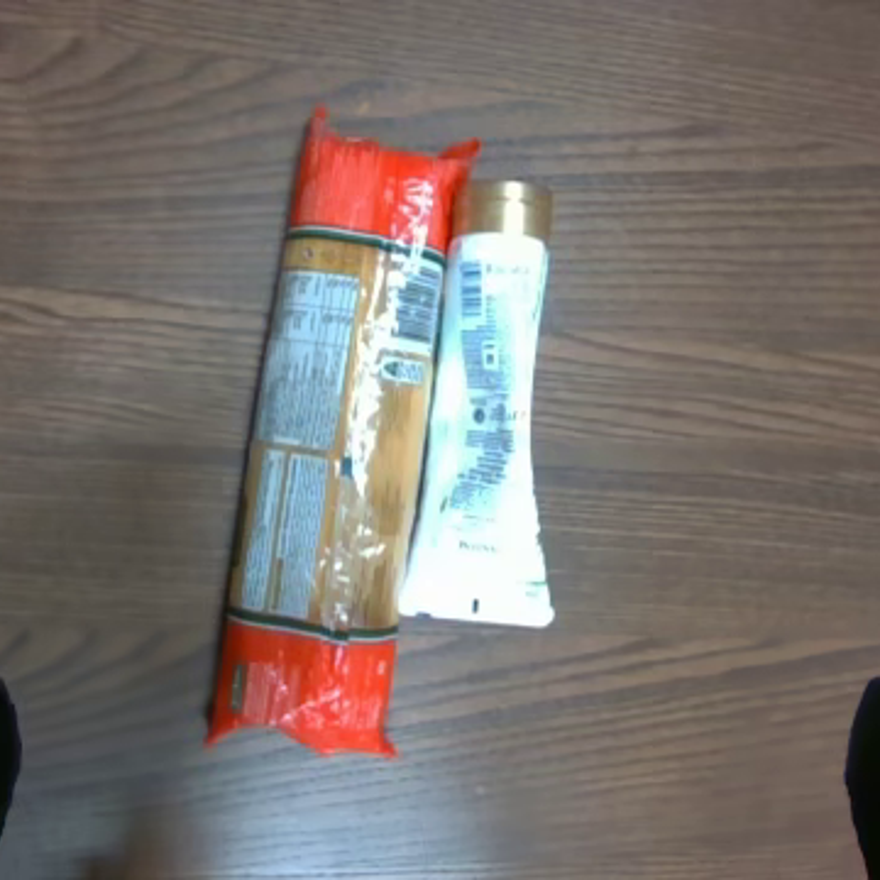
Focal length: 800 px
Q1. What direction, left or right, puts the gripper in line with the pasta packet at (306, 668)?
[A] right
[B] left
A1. B

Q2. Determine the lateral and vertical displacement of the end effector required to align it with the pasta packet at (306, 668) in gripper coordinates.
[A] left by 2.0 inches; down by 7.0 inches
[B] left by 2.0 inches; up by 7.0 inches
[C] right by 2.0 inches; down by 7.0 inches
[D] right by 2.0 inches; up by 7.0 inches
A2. A

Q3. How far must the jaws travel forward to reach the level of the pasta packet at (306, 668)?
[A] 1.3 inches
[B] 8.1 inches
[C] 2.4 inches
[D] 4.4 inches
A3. B

